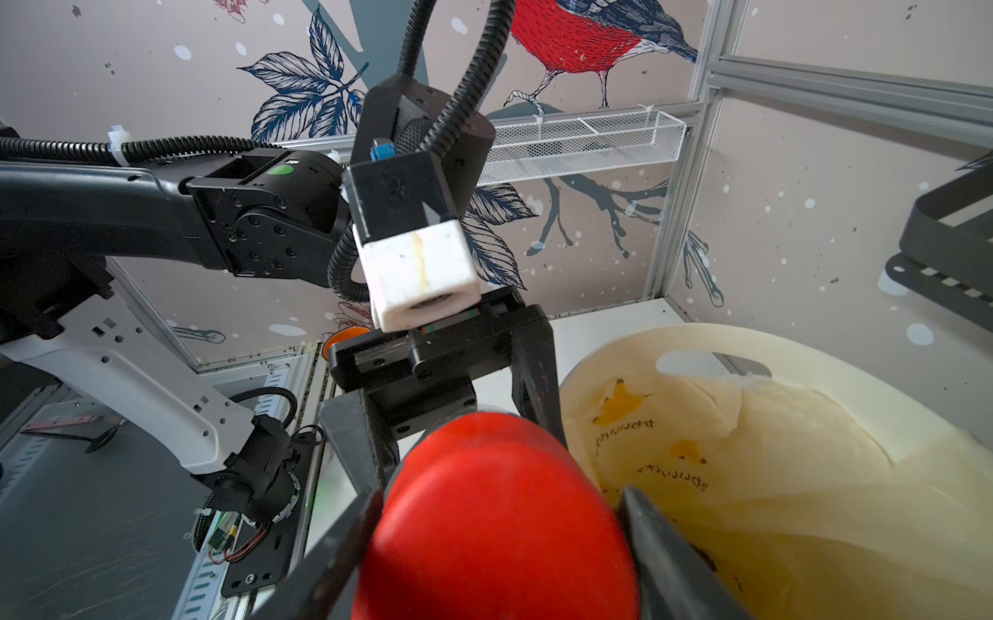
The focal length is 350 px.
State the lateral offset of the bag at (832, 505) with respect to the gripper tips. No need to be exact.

right: 247 millimeters

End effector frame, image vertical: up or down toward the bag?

down

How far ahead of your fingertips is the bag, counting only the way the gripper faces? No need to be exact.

about 109 millimeters

